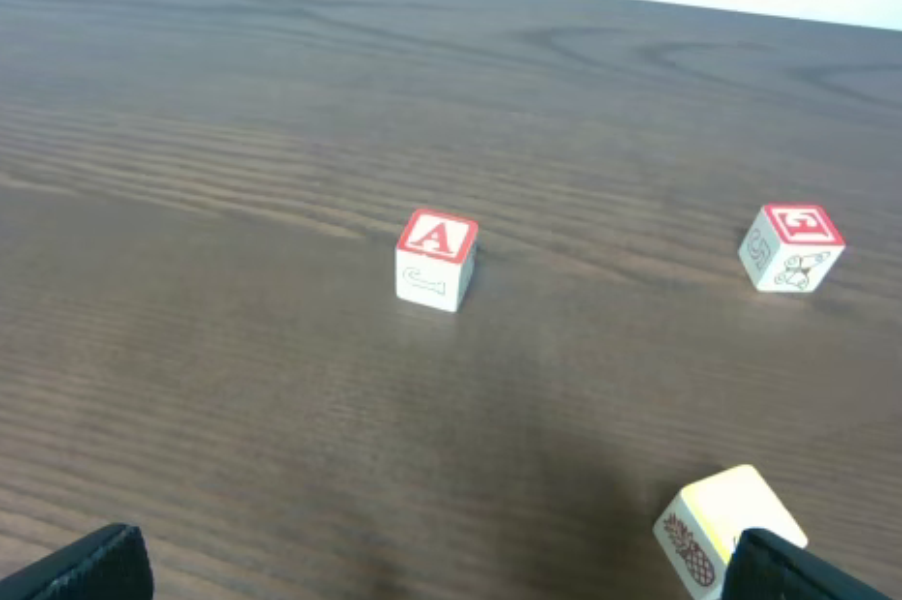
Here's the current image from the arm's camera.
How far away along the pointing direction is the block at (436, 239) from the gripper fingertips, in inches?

7.7

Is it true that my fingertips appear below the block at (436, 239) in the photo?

yes

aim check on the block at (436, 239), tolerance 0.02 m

yes

